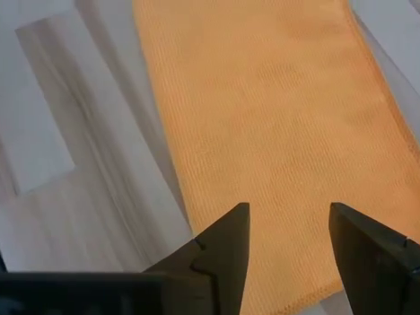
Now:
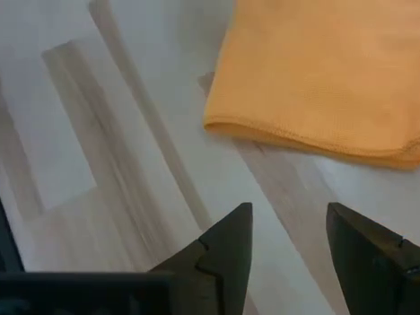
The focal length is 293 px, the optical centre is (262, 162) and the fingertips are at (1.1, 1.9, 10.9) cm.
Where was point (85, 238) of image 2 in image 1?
[64, 221]
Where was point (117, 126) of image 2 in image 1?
[95, 107]
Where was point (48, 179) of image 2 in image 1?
[23, 159]
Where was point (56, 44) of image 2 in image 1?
[30, 20]
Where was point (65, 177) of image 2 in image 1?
[42, 158]
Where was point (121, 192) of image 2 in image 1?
[101, 175]
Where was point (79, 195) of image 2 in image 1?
[57, 177]
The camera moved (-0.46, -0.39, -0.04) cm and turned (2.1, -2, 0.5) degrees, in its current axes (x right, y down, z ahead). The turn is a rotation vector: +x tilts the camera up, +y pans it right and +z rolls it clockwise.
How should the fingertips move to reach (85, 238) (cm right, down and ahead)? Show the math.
Match in image 1: (64, 221)
Lens distortion: small
Without the rotation = (64, 221) rotated by (-2.1, 2, -0.5) degrees = (78, 232)
Disparity in x = 78 - 85 = -7 px, too small to triangulate
Depth by eye ≈ 17.2 cm
Right of the camera = (x - centre x) · depth / focal length = (85 - 262) · 17.2 / 293 = -10.4 cm
Down from the camera = (y - centre y) · depth / focal length = (238 - 162) · 17.2 / 293 = 4.5 cm
Offset = (right, down, depth) - fingertips = (-10.4, 4.5, 17.2) - (1.1, 1.9, 10.9) = (-11.5, 2.6, 6.3) cm
Between the fingers? no
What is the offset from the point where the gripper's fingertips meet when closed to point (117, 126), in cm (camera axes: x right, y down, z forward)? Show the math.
Match in image 1: (95, 107)
Lens distortion: small
Without the rotation = (95, 107) rotated by (-2.1, 2, -0.5) degrees = (109, 120)
Disparity in x = 109 - 117 = -8 px, too small to triangulate
Depth by eye ≈ 19.3 cm
Right of the camera = (x - centre x) · depth / focal length = (117 - 262) · 19.3 / 293 = -9.6 cm
Down from the camera = (y - centre y) · depth / focal length = (126 - 162) · 19.3 / 293 = -2.4 cm
Offset = (right, down, depth) - fingertips = (-9.6, -2.4, 19.3) - (1.1, 1.9, 10.9) = (-10.7, -4.3, 8.4) cm
Between the fingers? no
